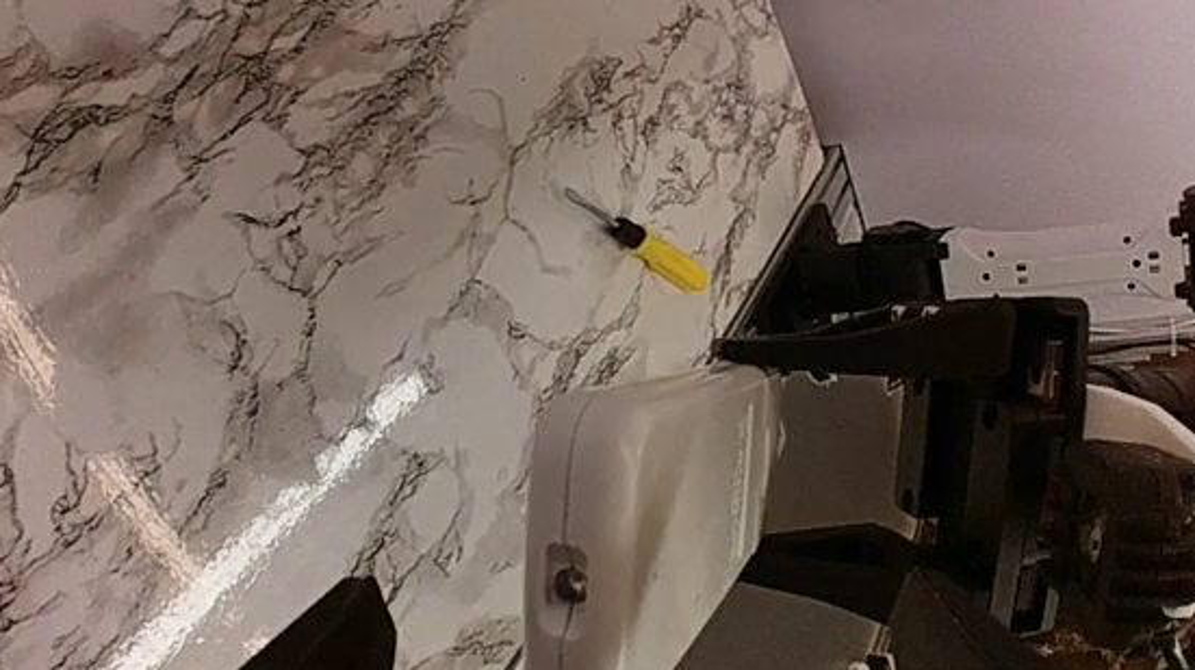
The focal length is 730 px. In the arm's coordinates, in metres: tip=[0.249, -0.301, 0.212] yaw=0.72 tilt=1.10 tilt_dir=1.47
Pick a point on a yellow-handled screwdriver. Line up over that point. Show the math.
Yellow-handled screwdriver: pixel (656, 252)
Where the gripper would land: (639, 620)
Error right in the picture ≈ 0.283 m
Error up in the picture ≈ 0.127 m
Picture right, in the arm's axes = (cos(yaw), sin(yaw)) = (cos(0.72), sin(0.72)) = (0.752, 0.659)
Picture up, in the arm's axes = (-sin(yaw), cos(yaw)) = (-0.659, 0.752)
Move = error right × picture right + error up × picture up = 0.283 × (0.752, 0.659) + 0.127 × (-0.659, 0.752) = (0.129, 0.282) m
New position = tip + move = (0.249, -0.301) + (0.129, 0.282) = (0.378, -0.019) m
Length of the move = √(0.129² + 0.282²) = 0.310 m
Already lined up (within 0.02 m)? 0.310 ≥ 0.02, so no
